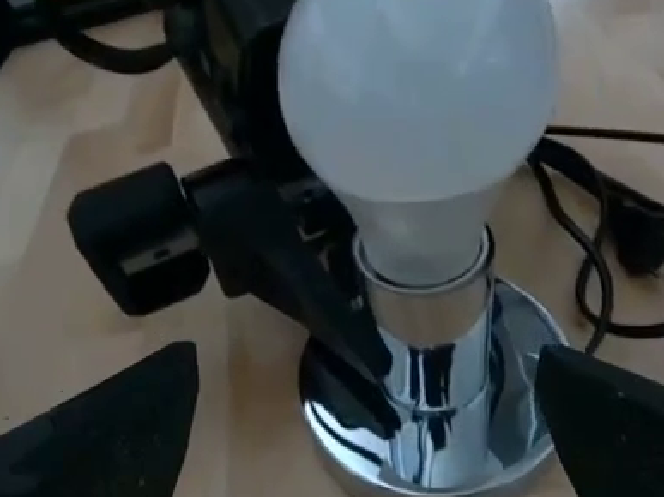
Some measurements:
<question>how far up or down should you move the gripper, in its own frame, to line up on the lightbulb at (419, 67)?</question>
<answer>5.3 cm up</answer>
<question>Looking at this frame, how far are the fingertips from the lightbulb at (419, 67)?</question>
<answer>around 5.8 cm</answer>
